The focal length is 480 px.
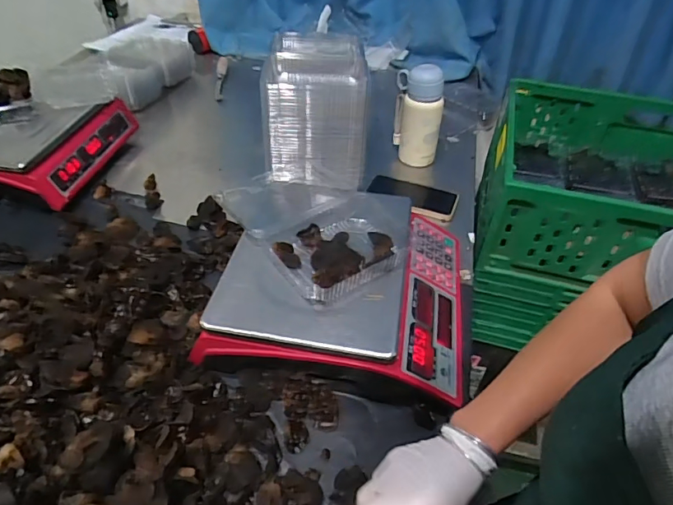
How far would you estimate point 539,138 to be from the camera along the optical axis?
1.05 meters

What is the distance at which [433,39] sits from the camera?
1.32 metres

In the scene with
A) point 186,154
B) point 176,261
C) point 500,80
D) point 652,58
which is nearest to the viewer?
point 176,261

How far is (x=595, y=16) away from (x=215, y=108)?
97.3cm

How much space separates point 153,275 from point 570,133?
89.2 cm

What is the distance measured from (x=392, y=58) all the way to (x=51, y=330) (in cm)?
111.6

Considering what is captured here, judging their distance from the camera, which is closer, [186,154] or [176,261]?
[176,261]

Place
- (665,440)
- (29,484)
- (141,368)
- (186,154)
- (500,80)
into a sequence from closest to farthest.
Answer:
(665,440)
(29,484)
(141,368)
(186,154)
(500,80)

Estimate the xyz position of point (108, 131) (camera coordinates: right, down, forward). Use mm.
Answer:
(-459, -244, 956)

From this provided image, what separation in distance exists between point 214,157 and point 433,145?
1.449ft

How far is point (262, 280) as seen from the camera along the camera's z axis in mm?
578

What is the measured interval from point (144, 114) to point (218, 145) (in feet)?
0.79

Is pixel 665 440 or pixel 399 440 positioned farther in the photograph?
pixel 399 440

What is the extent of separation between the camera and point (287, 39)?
3.055ft

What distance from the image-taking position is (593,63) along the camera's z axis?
49.16 inches

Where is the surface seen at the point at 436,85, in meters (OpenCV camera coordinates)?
(0.182, -0.305, 0.866)

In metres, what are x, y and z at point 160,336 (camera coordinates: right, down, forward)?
(-0.211, 0.101, 0.571)

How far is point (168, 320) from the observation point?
1.980 ft

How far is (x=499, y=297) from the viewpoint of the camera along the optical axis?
2.866 ft

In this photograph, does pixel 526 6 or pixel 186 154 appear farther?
pixel 526 6

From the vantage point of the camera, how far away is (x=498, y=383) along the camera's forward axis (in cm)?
45.6

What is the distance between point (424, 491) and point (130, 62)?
1.18 metres

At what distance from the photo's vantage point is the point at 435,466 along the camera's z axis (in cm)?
42.7
